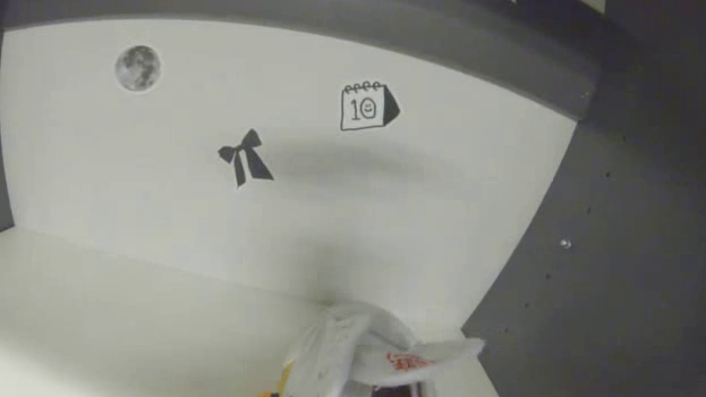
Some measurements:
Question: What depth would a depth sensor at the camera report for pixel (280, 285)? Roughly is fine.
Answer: 308 millimetres

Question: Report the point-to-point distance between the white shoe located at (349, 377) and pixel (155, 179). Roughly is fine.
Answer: 234 millimetres

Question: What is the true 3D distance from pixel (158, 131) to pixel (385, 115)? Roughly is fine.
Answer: 167 millimetres

